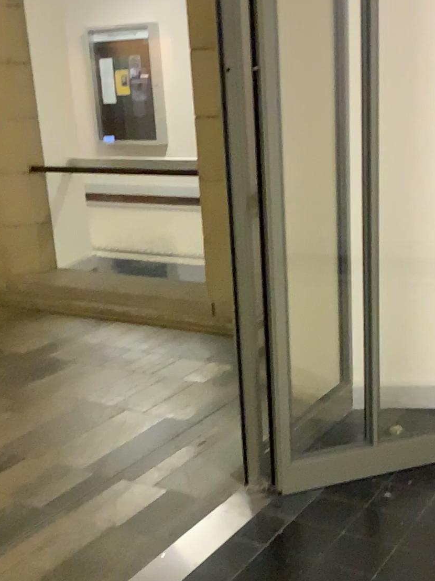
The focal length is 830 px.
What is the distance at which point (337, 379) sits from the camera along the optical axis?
384 centimetres

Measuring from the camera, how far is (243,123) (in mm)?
2859

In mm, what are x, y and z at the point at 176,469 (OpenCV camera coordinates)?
(-172, 751, 3485)

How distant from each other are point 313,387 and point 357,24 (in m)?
1.58

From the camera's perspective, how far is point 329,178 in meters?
3.65

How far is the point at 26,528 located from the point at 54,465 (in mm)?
528

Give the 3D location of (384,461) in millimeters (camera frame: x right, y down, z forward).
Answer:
(658, 674, 3227)

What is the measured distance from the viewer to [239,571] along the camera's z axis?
106 inches

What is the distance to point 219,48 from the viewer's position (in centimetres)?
283

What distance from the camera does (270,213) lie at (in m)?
2.87

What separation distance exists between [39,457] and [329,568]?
1539mm

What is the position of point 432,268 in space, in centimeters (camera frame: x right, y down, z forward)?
(97, -10, 373)

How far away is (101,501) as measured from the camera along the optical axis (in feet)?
10.6

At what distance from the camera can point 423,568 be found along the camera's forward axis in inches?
104

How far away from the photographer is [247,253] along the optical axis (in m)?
2.92
